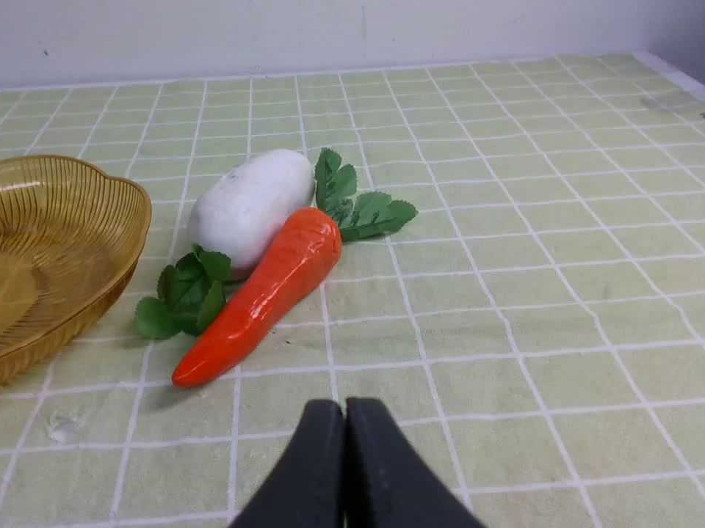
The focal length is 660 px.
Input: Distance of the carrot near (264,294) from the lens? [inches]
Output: roughly 14 inches
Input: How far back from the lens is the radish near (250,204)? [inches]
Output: roughly 16 inches
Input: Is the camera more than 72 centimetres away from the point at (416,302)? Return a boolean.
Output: false
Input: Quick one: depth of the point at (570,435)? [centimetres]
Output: roughly 11 centimetres
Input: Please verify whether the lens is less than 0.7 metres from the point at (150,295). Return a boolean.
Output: true
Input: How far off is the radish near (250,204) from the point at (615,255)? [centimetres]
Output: roughly 24 centimetres
